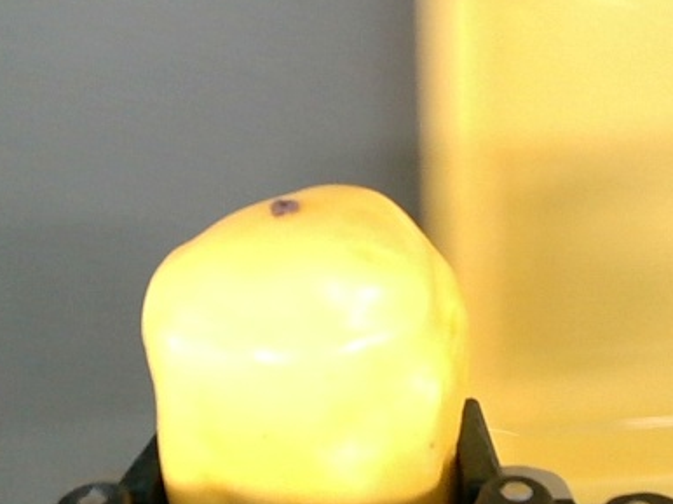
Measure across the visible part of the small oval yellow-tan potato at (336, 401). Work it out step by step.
Actual size ~ 5.8 cm
Edges: (156, 401), (462, 401)
Size in the image = 462 - 156 = 306 px
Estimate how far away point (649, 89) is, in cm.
28.6
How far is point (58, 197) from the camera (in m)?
0.288
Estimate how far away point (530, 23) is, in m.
0.277
